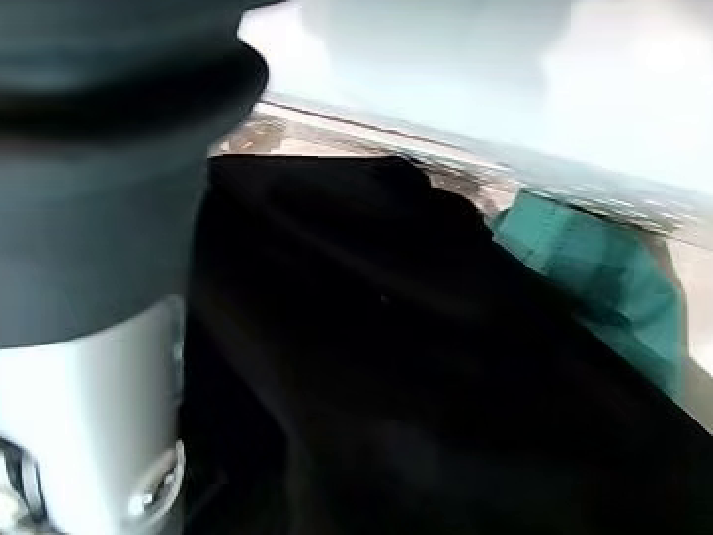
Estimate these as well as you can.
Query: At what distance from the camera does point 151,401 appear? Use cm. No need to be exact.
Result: 8 centimeters
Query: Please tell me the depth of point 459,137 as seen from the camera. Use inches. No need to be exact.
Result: 4 inches
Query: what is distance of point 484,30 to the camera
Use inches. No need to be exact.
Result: 3 inches
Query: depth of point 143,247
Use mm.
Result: 65 millimeters
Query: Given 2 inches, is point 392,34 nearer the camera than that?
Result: No
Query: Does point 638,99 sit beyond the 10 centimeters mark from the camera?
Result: No
